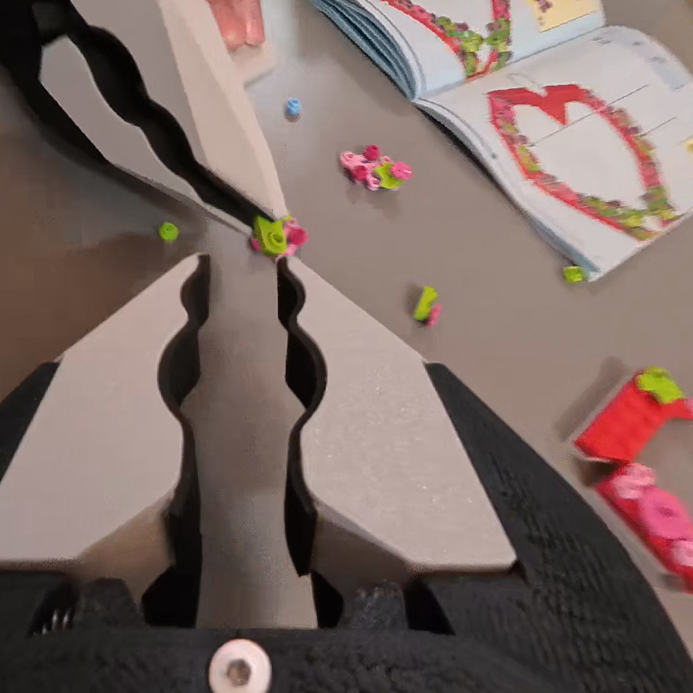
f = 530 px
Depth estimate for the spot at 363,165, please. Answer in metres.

0.241 m

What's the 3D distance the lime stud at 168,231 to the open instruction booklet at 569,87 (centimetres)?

23.9 cm

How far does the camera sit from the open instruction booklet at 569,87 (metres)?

0.308 m

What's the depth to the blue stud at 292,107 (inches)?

9.8 in

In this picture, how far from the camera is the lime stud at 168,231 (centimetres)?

19.9 cm

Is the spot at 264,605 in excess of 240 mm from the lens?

nope

